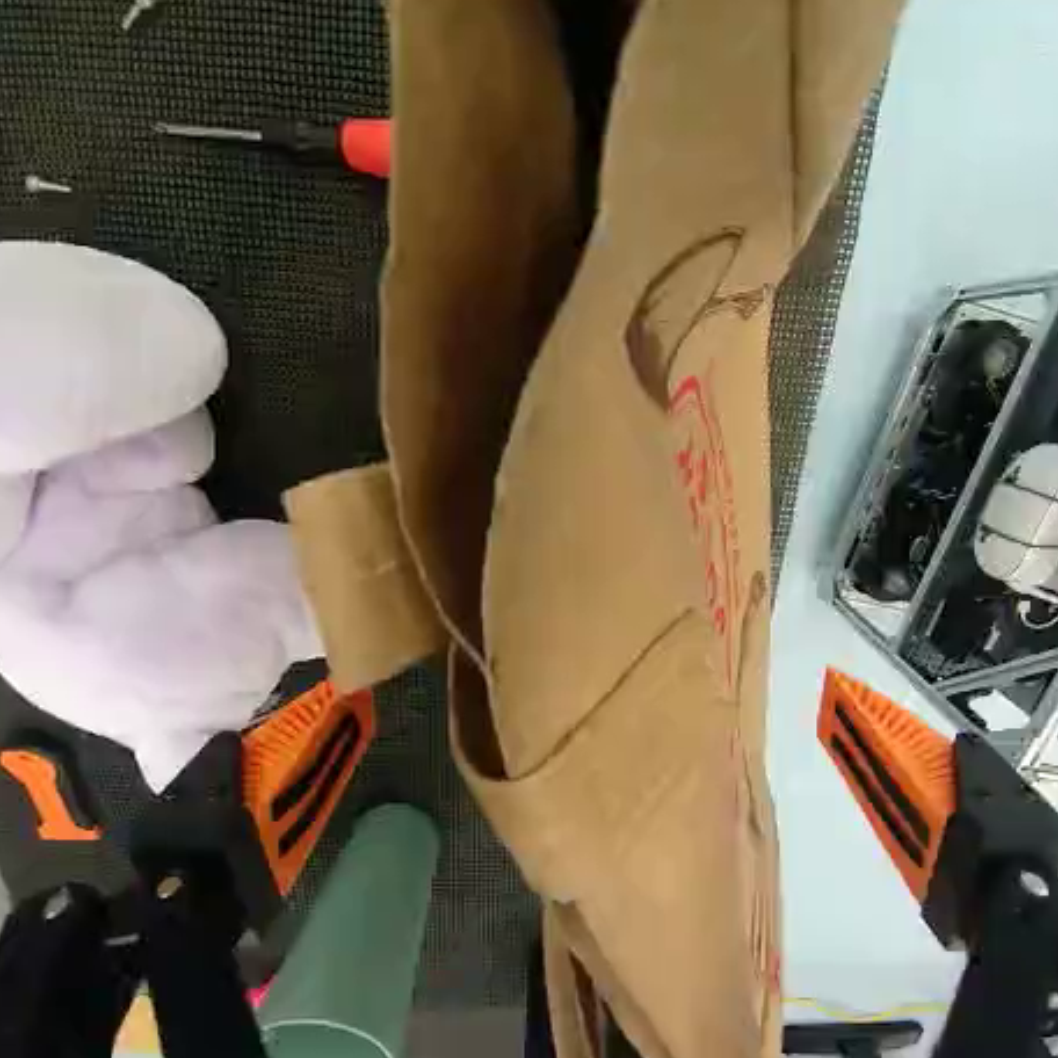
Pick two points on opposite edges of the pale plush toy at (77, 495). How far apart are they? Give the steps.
Physical size: about 21.1 cm
Endpoints: (77, 247), (77, 725)
Size in the image = 725 - 247 = 478 px
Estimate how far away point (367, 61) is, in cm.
28.3
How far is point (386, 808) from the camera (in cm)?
44.1
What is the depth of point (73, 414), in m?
0.205
